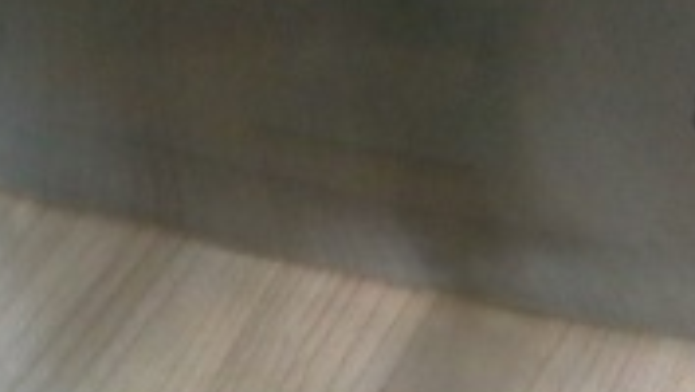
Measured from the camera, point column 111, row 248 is 15.7cm away.
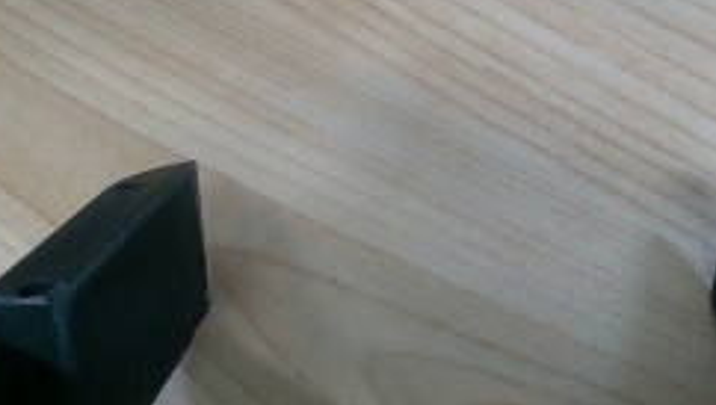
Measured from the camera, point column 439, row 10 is 12.4cm away.
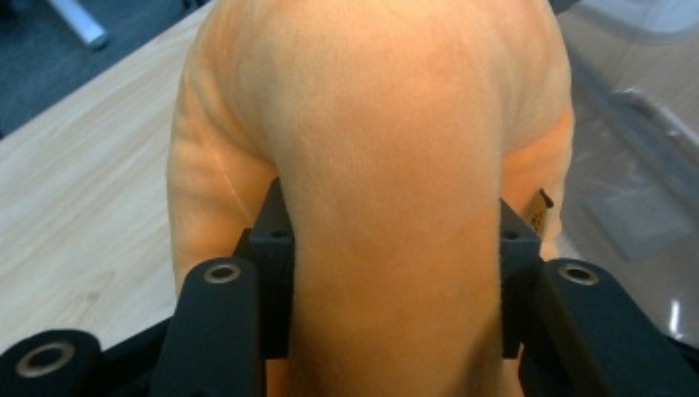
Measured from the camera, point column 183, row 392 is 5.0cm away.
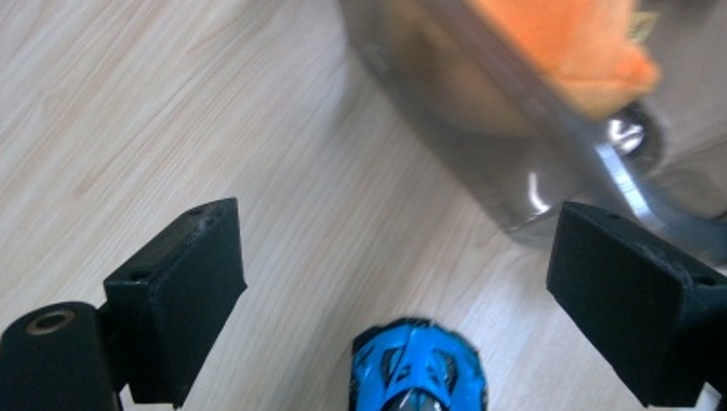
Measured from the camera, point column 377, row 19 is 26.9cm away.
